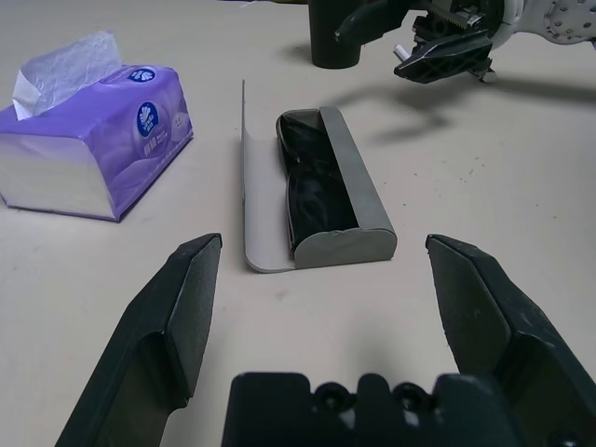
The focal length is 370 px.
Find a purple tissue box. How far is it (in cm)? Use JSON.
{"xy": [81, 158], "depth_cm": 21.9}
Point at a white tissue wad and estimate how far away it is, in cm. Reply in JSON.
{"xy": [52, 76], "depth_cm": 24.2}
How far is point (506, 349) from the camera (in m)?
0.077
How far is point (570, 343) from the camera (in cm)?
16.3
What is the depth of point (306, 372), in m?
0.161
